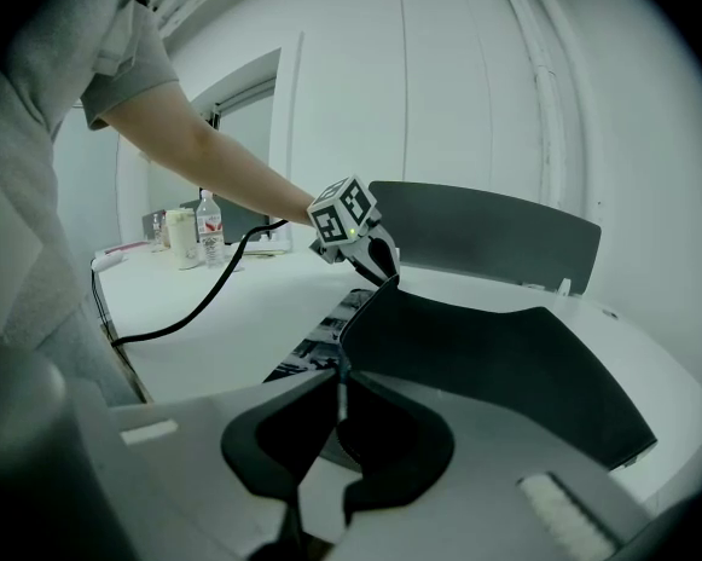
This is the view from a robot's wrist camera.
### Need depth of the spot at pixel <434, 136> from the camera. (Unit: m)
around 0.501 meters

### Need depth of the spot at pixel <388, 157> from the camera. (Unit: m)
around 0.574 meters

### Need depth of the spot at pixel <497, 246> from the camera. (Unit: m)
around 0.459 meters

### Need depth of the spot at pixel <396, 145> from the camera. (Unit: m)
around 0.551 meters

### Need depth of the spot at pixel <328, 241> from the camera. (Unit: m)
around 0.280 meters

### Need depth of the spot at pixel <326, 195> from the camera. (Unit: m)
around 0.254 meters

